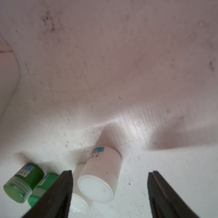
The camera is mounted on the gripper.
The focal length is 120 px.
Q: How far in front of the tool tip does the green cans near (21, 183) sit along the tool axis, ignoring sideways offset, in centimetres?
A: Close to 4 cm.
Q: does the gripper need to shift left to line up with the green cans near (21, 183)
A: Yes.
